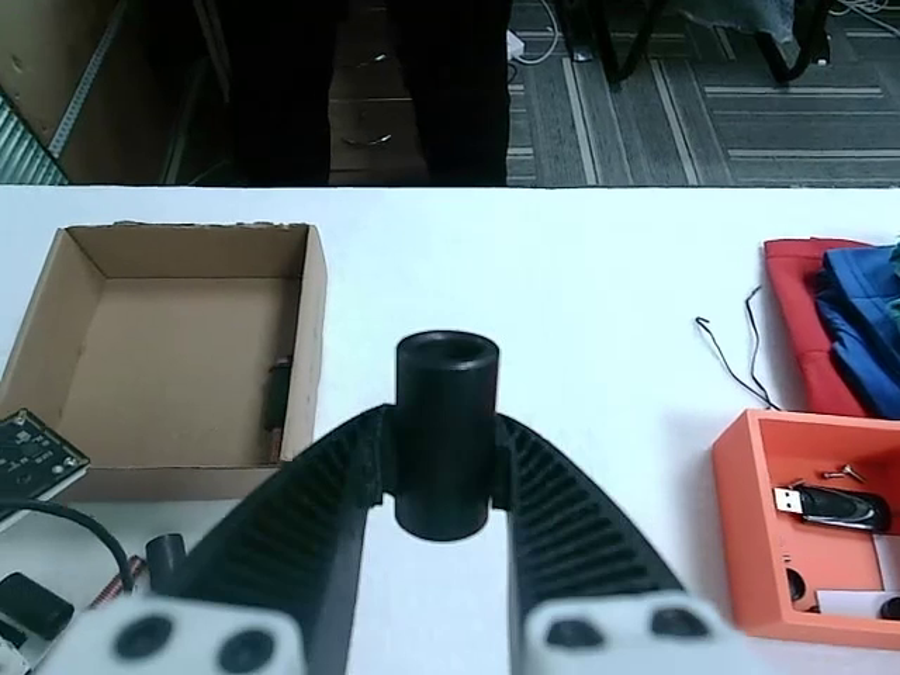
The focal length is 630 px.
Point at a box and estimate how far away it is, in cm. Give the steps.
Location: (183, 239)
Edge pixels: (163, 225), (163, 498)
Span in the image = 498 - 225 = 273 px
Real span: about 15.7 cm
Distance from the camera = focal length * real span / span in the image = 630 * 15.7 / 273 = 36.2 cm
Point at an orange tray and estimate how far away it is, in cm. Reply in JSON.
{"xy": [805, 549], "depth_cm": 32.7}
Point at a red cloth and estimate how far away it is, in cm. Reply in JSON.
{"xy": [799, 310], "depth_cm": 39.1}
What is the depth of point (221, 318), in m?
0.396
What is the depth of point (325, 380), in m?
0.378
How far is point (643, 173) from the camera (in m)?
1.340
